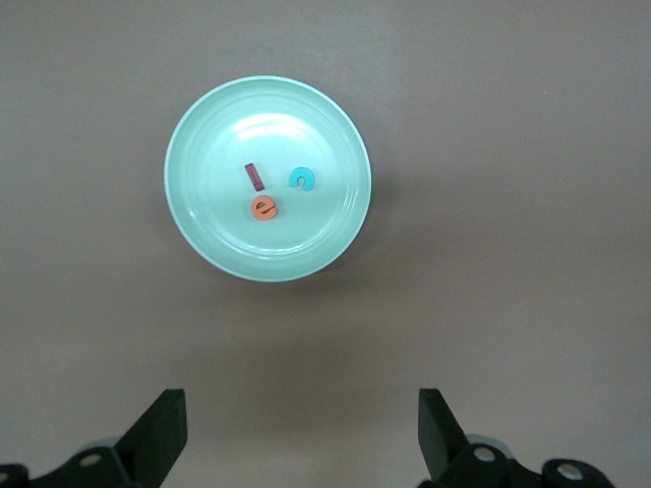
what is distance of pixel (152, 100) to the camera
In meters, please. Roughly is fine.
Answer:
0.38 m
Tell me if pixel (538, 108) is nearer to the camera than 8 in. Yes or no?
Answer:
no
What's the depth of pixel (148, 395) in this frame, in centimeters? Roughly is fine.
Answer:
47 cm
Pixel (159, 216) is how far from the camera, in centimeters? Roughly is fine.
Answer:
41 cm
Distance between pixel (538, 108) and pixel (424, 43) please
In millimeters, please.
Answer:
133 mm
